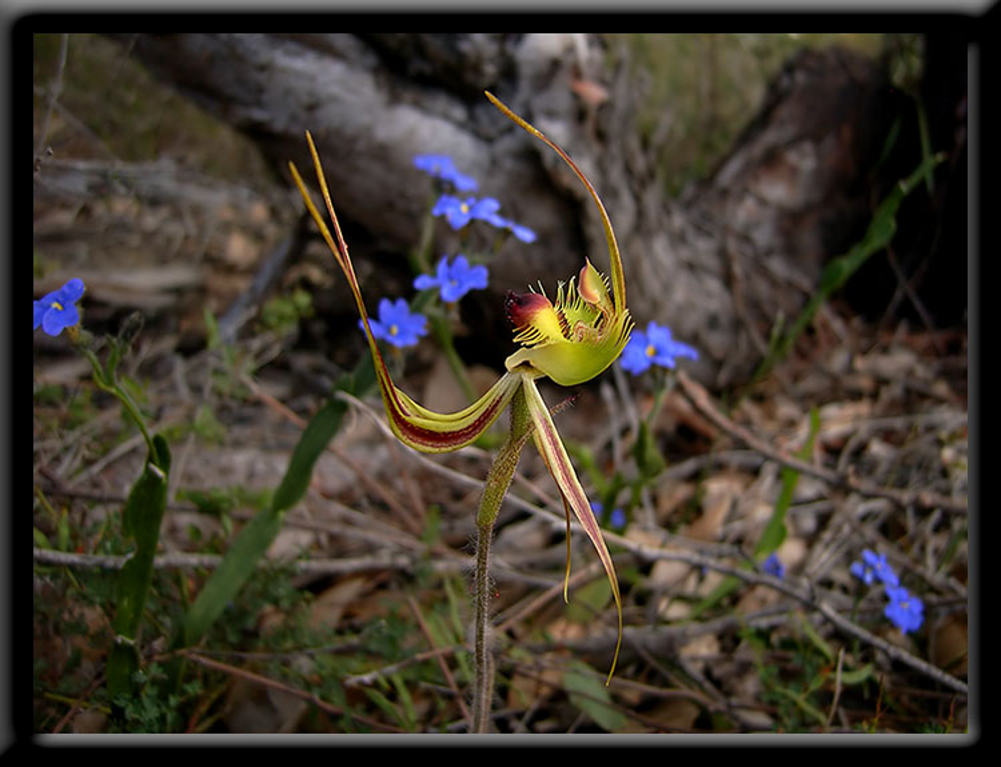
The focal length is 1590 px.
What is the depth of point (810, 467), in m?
0.364
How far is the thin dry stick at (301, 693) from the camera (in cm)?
31.2
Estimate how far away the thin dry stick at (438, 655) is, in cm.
32.8
